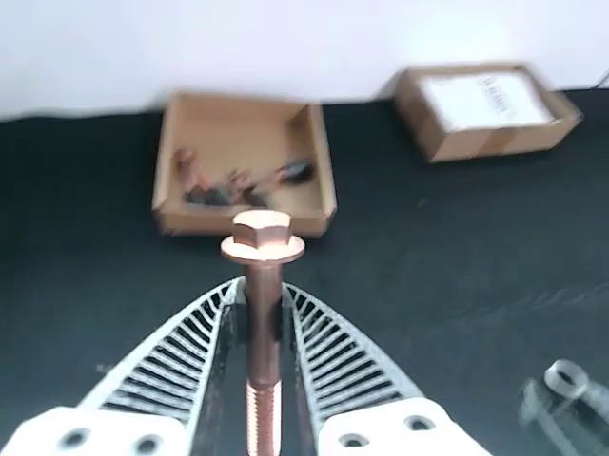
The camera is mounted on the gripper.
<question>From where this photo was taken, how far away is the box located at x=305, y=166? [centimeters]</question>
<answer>53.5</answer>
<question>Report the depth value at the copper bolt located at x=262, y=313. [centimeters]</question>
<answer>12.6</answer>
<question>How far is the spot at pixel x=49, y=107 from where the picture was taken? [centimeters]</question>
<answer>57.1</answer>
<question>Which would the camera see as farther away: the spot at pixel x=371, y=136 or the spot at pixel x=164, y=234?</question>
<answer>spot at pixel x=371, y=136</answer>
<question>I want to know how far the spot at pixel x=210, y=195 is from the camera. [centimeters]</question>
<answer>49.6</answer>
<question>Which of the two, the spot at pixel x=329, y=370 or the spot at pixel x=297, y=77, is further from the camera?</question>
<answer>spot at pixel x=297, y=77</answer>
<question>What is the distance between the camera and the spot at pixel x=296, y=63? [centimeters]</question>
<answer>60.1</answer>
